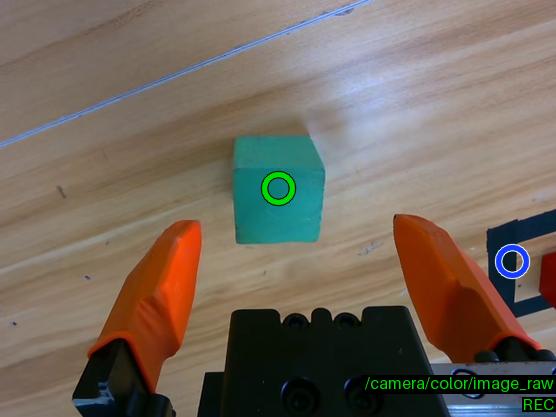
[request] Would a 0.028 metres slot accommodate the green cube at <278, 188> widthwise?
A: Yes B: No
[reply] B
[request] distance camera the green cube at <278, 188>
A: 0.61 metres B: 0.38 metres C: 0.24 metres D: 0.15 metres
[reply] D
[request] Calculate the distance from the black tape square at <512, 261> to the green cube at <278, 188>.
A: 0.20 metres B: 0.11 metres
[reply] A
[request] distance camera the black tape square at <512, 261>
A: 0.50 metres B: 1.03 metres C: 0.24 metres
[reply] C
